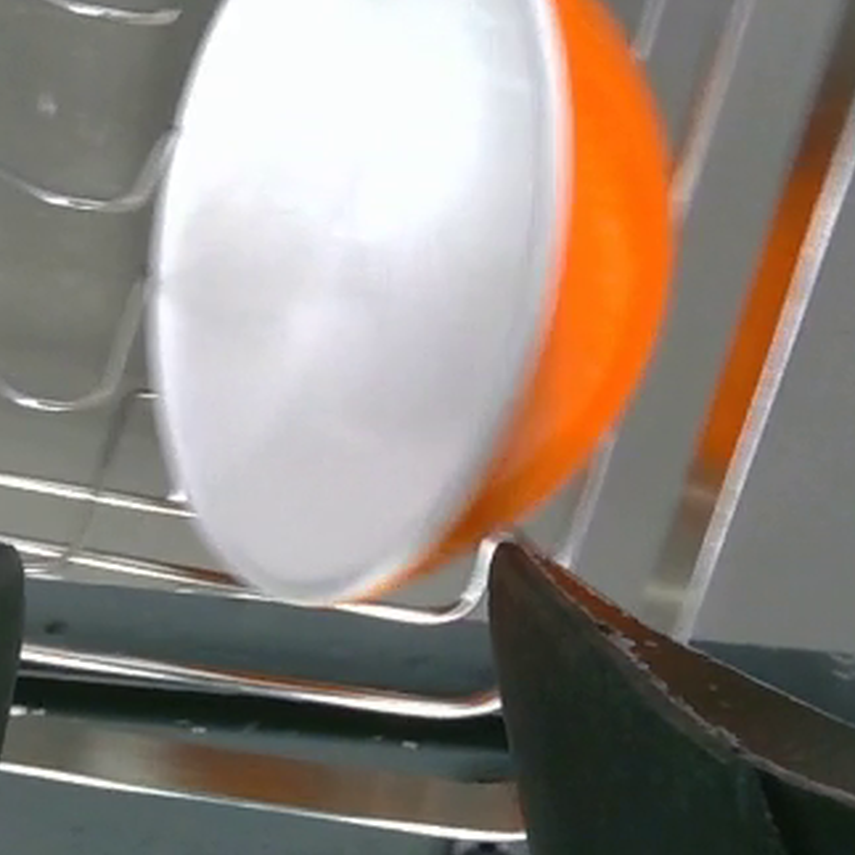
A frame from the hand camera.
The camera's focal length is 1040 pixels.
Relative to my fingers, the orange bowl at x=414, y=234 is on my right.
With respect to the fingers, the dish rack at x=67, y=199 is located on the left.
For the fingertips to be even with the orange bowl, the arm must advance 1.4 in.
The remaining forward travel before the fingers are even with the dish rack is 4.7 in.
